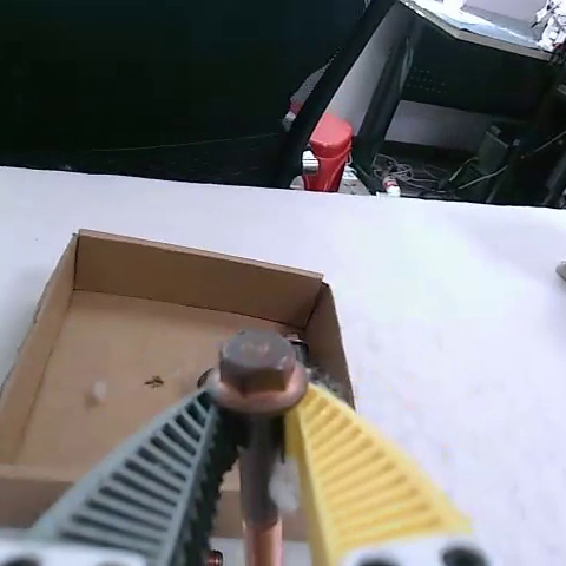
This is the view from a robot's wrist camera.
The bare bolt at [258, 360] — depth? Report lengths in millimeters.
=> 112
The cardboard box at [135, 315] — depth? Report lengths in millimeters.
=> 349
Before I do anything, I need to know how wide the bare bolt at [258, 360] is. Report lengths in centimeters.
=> 1.6
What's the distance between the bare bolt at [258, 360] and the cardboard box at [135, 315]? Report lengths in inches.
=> 9.9
